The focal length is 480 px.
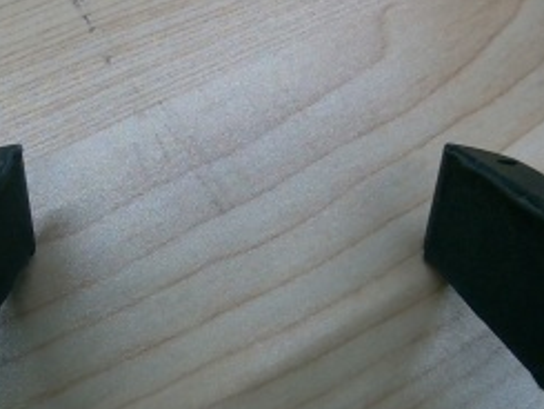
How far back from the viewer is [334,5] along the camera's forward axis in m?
0.129

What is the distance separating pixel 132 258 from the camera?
0.096 m

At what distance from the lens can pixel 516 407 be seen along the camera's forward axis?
0.321ft

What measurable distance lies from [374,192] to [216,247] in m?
0.037

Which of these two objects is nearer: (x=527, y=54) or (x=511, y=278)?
(x=511, y=278)

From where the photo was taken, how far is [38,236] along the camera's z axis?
3.70 inches

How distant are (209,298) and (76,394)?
0.030 meters

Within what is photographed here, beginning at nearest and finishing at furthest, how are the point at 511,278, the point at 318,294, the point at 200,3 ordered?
the point at 511,278 < the point at 318,294 < the point at 200,3

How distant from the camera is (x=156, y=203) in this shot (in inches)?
3.98

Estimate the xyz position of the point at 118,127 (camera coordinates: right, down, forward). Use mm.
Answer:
(-35, -18, 106)

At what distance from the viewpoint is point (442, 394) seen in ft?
0.316

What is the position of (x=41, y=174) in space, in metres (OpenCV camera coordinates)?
(-0.050, -0.006, 0.099)

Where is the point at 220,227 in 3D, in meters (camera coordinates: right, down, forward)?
(-0.011, 0.005, 0.101)

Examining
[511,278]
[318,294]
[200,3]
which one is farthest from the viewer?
[200,3]

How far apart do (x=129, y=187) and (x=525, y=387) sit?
8.6cm

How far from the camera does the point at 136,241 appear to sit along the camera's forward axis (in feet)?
0.319

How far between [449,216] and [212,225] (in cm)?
4.5

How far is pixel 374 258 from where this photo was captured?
10.4 centimetres

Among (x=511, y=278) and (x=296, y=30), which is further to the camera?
(x=296, y=30)

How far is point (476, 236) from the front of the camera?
0.085m

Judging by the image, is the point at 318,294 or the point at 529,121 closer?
the point at 318,294
